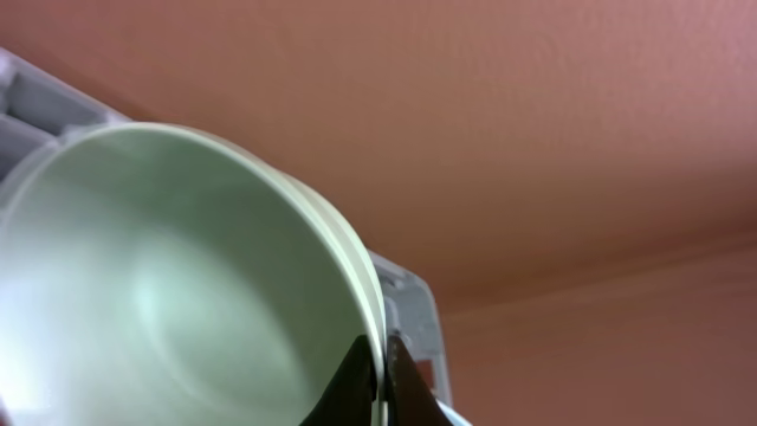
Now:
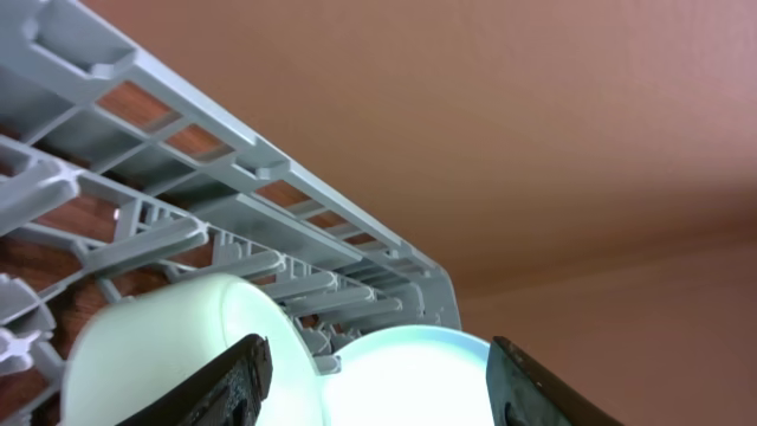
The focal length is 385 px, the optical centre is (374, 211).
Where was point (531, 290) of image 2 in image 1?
[537, 299]
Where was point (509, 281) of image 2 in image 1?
[510, 288]
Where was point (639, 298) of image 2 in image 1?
[667, 307]
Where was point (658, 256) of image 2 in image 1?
[688, 255]
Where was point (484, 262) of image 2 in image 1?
[477, 267]
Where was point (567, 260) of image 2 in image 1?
[577, 263]
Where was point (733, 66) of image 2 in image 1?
out of view
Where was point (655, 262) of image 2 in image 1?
[686, 262]
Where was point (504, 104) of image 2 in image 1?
[463, 48]
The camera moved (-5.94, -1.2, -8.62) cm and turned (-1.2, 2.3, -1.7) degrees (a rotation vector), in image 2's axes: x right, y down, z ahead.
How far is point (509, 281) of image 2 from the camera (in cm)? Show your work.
Same point in image 1: (510, 288)
Lens distortion: small
Without the rotation = (510, 288) rotated by (1.2, -2.3, 1.7) degrees = (490, 282)
Disparity in x = 490 − 509 = -19 px
Pixels from centre = 490 − 374 = 116 px
Depth = (focal length × move right − pixels from centre × move ahead) / disparity = (385 × (-5.94) − 116 × (-8.62)) / (-19) = (-2286.9 − (-999.92)) / (-19) = -1286.98 / (-19) = 67.7 cm
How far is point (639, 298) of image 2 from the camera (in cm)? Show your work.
Same point in image 1: (667, 307)
Lens distortion: small
Without the rotation = (667, 307) rotated by (1.2, -2.3, 1.7) degrees = (639, 304)
Disparity in y = 304 − 298 = 6 px, too small to triangulate
Estimated depth ≈ 60.1 cm
